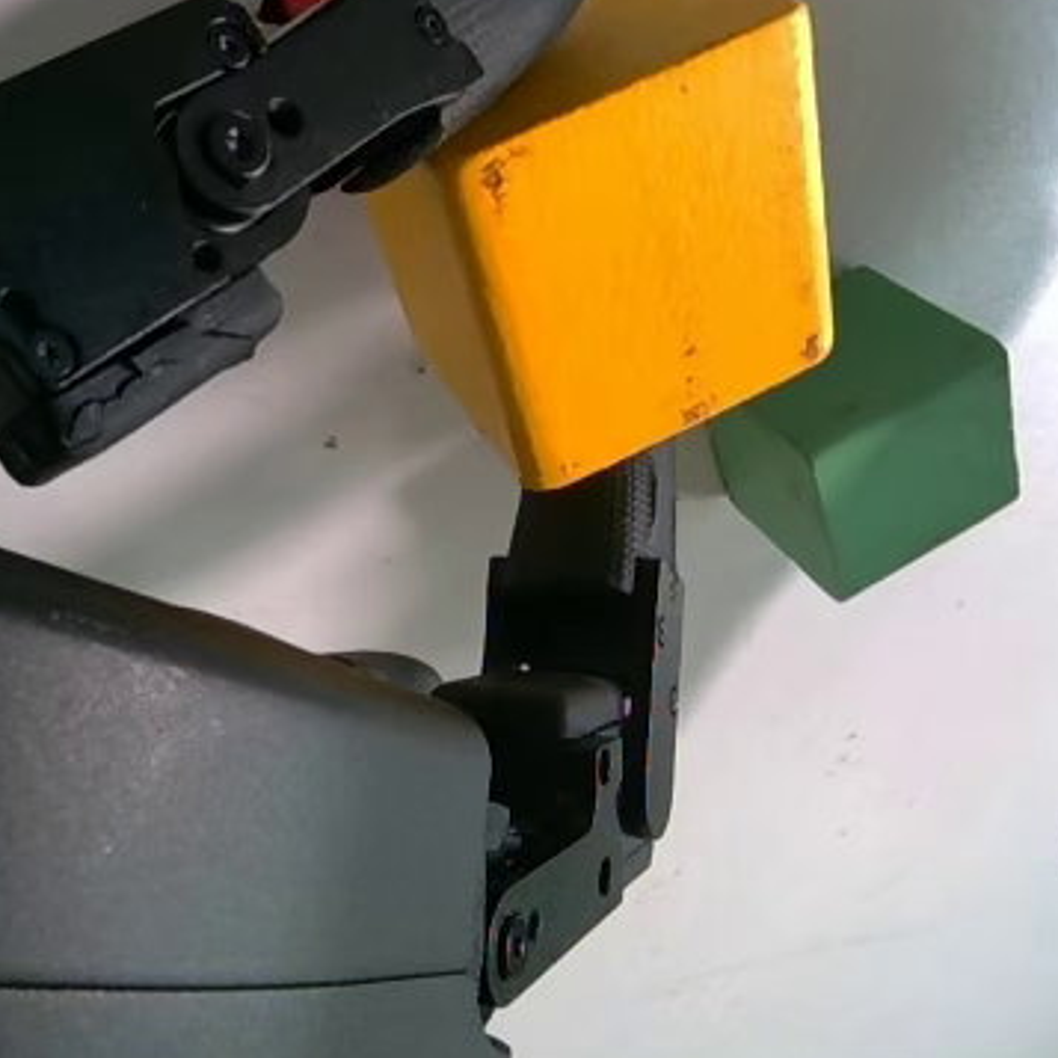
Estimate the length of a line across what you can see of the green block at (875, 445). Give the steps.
Physical size ≈ 6.2 cm
Opposite edges: (789, 557), (970, 325)
Size in the image = √((970 - 789)² + (557 - 325)²) = 294 px
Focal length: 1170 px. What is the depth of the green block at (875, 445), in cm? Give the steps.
Depth = focal length · physical size / size in the image = 1170 · 6.2 / 294 = 24.7 cm
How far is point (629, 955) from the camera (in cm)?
36.2
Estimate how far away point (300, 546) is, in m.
0.256
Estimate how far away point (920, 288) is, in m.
0.275
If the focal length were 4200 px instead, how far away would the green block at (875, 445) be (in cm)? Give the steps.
Depth = focal length · physical size / size in the image = 4200 · 6.2 / 294 = 88.6 cm
